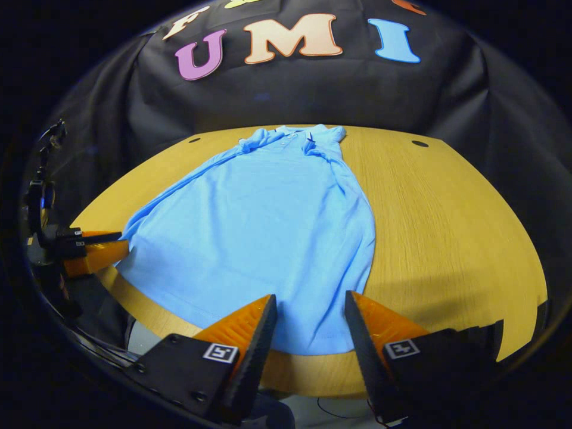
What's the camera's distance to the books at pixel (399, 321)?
I'd need a view that shows the books, and this one doesn't.
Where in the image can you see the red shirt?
I don't see a red shirt.
Is there a wooden table in this image? (yes/no)
yes
Is there a light blue polo shirt in this image? (yes/no)
yes
